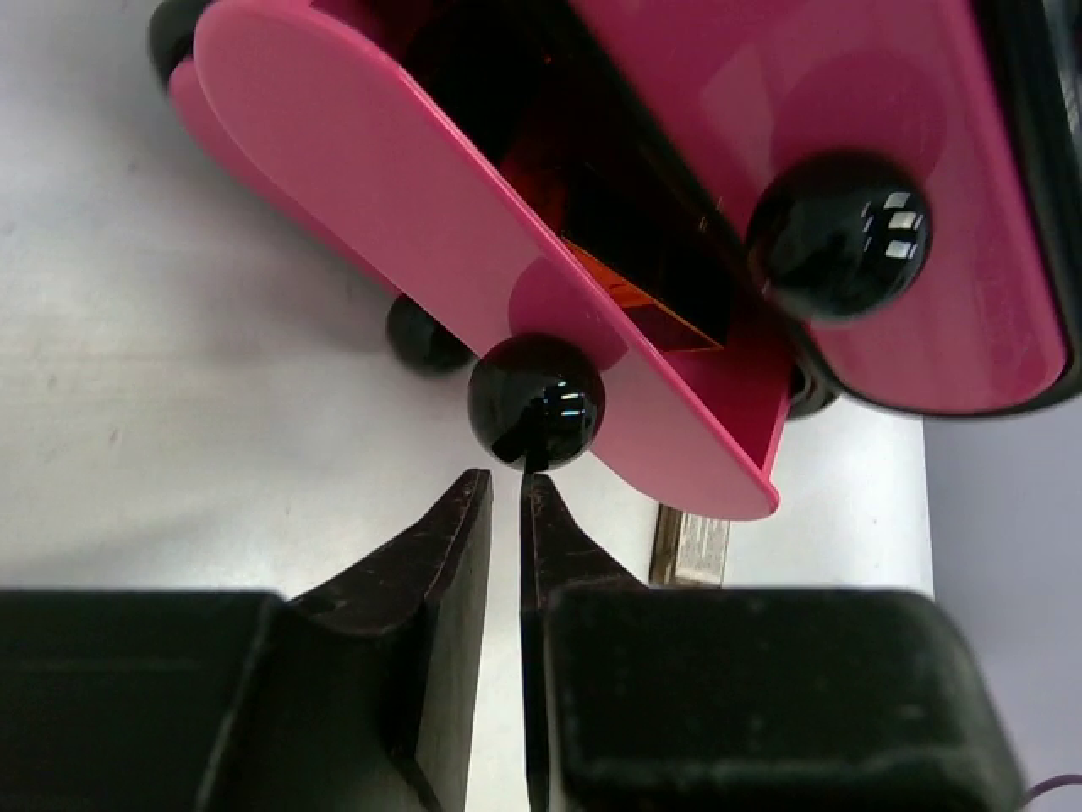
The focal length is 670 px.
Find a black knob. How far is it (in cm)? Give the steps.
Pixel: (535, 388)
Opposite edges: (469, 403), (604, 403)
Size in the image = 604 − 469 = 135 px
Physical size ≈ 3.0 cm
Depth = focal length × physical size ÷ size in the image = 670 × 3.0 ÷ 135 = 14.9 cm
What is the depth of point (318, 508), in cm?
21.0
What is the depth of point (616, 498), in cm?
31.4
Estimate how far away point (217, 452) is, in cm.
19.0
